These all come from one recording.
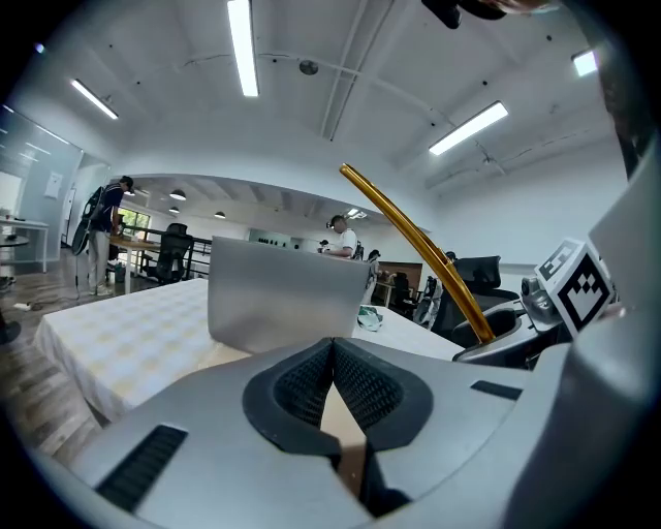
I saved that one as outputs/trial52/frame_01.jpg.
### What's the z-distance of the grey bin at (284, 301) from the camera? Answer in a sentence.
The camera is 0.30 m from the grey bin at (284, 301).

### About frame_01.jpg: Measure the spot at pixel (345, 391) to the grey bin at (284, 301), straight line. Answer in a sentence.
That's roughly 0.23 m.

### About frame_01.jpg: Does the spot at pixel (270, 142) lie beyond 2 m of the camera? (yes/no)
Yes

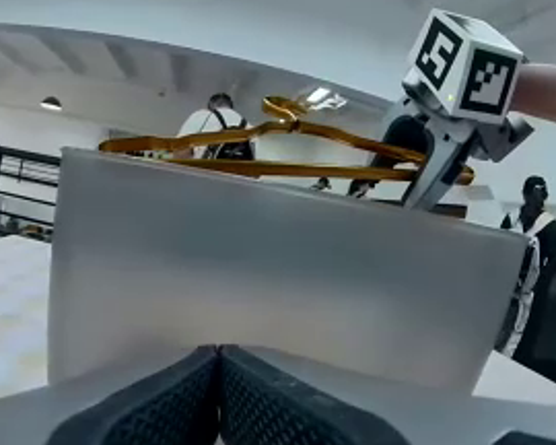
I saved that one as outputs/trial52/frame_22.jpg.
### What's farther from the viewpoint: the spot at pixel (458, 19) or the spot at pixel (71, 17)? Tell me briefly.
Farther: the spot at pixel (71, 17)

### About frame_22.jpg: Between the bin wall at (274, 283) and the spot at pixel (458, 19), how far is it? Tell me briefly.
Best guess: 0.27 m.

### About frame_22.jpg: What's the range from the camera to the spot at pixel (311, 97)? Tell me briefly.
Somewhere near 4.95 m.

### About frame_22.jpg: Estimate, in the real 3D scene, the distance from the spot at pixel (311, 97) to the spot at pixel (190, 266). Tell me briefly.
Around 5.23 m.

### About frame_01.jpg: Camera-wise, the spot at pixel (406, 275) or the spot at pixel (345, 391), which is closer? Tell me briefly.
the spot at pixel (345, 391)

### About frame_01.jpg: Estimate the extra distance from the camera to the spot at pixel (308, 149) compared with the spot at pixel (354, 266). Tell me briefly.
Just about 2.58 m.

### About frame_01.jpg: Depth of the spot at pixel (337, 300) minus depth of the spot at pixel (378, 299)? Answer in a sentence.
I'd say -4.74 m.

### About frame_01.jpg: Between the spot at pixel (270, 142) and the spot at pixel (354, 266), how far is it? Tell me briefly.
Around 3.71 m, point to point.

